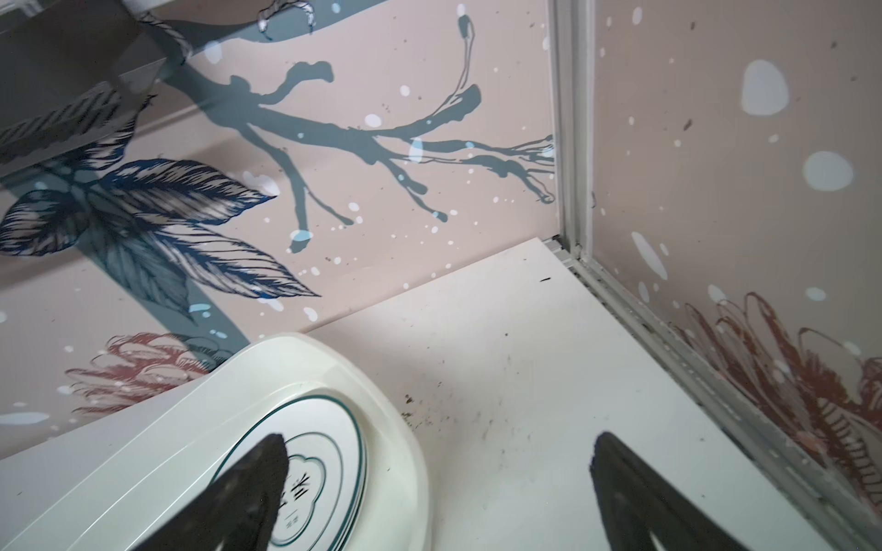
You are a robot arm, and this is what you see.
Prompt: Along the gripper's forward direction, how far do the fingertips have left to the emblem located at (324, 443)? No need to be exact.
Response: Approximately 17 centimeters.

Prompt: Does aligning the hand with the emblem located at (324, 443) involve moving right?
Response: no

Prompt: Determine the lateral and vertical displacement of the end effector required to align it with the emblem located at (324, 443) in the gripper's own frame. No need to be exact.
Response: Left: 13 centimeters and down: 23 centimeters.

